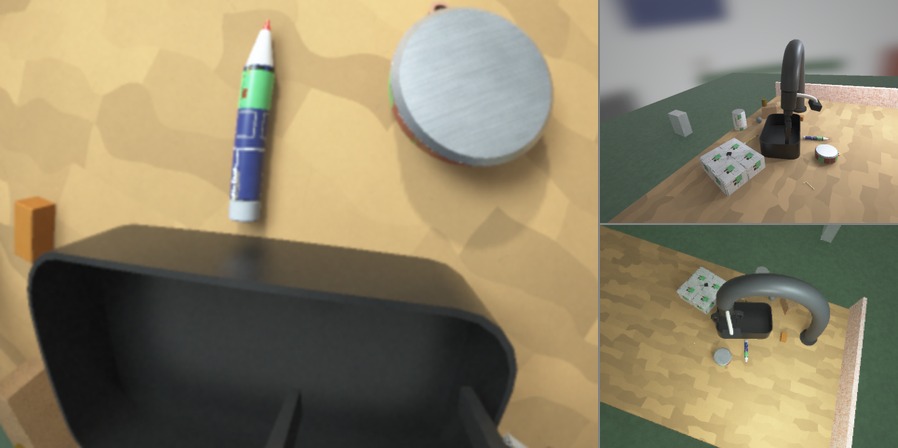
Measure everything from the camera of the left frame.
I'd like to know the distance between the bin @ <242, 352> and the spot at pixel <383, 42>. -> 8.5 inches
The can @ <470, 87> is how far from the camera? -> 5.7 inches
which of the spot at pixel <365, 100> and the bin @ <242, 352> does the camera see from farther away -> the bin @ <242, 352>
